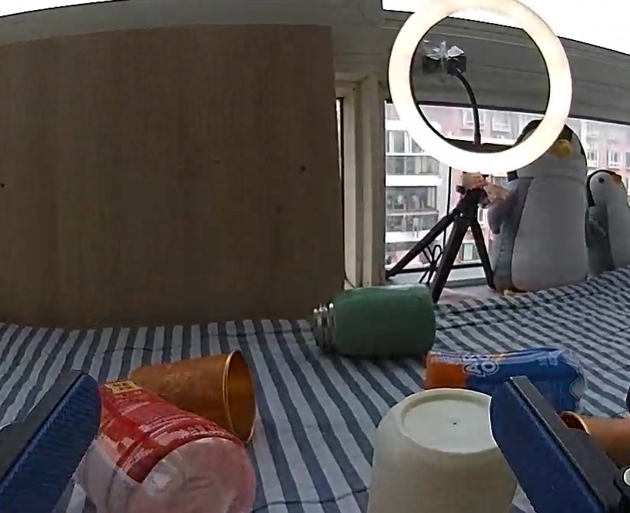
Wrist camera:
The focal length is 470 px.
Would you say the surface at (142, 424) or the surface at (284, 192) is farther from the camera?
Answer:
The surface at (284, 192).
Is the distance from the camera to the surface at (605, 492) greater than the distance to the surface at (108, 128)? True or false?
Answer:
False.
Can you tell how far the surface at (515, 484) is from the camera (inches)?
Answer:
7.1 inches.
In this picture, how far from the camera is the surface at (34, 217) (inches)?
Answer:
21.5 inches.
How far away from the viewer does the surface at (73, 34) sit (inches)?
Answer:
21.1 inches.
